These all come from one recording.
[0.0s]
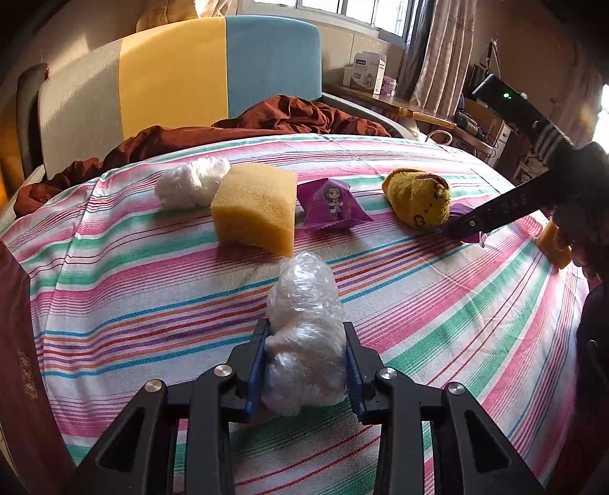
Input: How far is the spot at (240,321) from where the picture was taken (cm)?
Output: Somewhere near 12.0cm.
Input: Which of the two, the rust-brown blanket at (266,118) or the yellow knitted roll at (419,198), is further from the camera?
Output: My answer is the rust-brown blanket.
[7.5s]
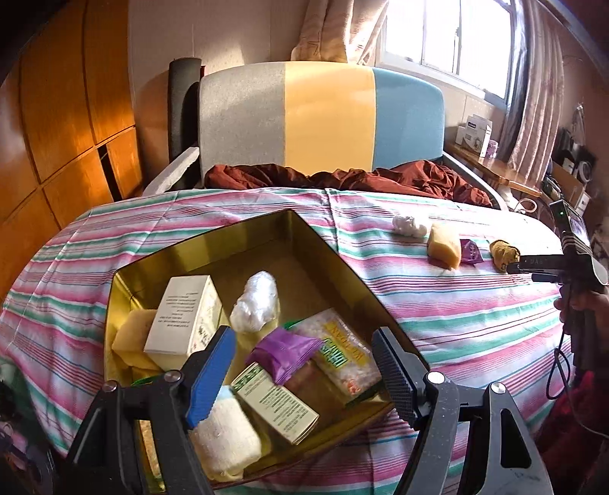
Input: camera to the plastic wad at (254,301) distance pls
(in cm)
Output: Close to 22.7cm.
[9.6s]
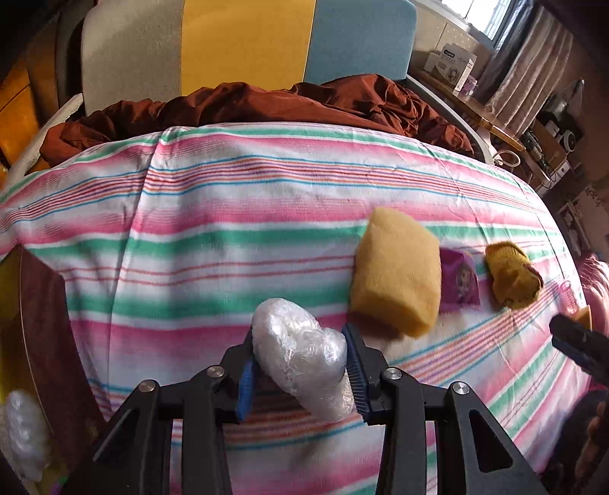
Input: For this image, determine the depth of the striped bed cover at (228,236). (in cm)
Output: Its depth is about 14.9cm.
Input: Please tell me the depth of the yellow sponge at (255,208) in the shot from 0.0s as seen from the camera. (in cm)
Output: It's 13.9cm away.
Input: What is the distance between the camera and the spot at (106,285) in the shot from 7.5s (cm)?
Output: 27.5cm or so.
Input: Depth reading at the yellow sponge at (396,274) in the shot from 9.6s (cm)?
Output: Somewhere near 11.9cm.
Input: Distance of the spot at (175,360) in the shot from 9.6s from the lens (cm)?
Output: 10.7cm, roughly.
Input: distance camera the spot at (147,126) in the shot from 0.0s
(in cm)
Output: It's roughly 56.7cm from the lens.
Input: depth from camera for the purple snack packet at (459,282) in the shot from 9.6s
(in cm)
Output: 14.0cm.
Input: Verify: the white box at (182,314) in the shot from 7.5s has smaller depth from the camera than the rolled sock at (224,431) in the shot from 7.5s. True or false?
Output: false
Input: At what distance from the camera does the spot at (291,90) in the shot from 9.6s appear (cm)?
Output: Close to 39.4cm.
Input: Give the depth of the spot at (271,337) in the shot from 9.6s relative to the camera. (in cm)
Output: Depth: 9.0cm.
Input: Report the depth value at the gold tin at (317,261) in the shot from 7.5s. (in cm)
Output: I'd say 30.4cm.
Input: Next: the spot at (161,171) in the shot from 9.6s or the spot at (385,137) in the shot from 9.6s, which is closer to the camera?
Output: The spot at (161,171) in the shot from 9.6s.
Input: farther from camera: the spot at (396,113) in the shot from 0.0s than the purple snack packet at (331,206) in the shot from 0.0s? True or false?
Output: true
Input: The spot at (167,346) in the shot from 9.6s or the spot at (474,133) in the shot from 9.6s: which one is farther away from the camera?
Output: It's the spot at (474,133) in the shot from 9.6s.
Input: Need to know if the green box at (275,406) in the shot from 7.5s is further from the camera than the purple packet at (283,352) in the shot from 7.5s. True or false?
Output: false
